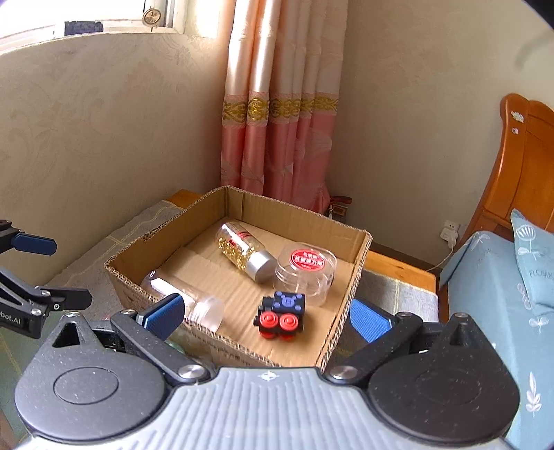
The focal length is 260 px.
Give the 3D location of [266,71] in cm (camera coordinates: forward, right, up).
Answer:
(46.0, -0.8, 35.0)

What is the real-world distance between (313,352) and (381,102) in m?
1.052

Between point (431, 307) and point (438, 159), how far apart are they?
0.881 m

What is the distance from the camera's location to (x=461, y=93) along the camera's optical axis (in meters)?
0.718

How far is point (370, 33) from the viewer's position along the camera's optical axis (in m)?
0.766

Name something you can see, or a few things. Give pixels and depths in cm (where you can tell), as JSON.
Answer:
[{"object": "red label", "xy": [306, 260], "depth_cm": 32.3}, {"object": "clear empty bottle", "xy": [194, 298]}, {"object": "open cardboard box", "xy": [357, 277], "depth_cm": 28.3}]

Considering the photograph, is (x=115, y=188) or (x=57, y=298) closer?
(x=57, y=298)

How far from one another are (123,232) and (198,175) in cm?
26.9

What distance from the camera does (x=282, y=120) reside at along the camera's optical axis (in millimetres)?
589

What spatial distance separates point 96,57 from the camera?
256 mm

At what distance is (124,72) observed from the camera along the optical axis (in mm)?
319

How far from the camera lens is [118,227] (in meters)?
0.443

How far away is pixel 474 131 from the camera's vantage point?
30.26 inches

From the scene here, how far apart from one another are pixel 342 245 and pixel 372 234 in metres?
0.972

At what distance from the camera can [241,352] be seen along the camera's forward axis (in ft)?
0.636

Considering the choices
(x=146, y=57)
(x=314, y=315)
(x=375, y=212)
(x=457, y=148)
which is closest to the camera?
(x=314, y=315)

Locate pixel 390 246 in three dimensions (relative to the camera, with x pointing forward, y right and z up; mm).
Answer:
(1250, 630, -43)

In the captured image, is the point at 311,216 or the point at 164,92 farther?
the point at 164,92
